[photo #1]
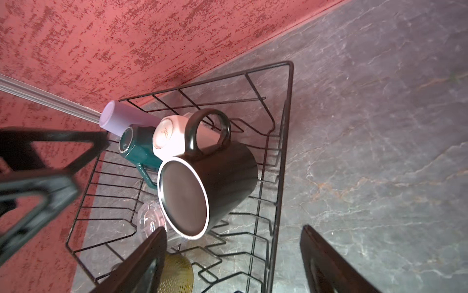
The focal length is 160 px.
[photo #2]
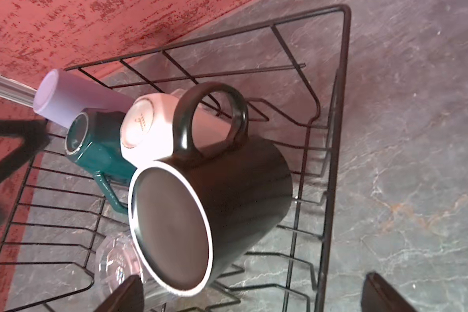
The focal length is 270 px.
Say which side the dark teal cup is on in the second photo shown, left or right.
left
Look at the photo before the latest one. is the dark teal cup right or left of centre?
left
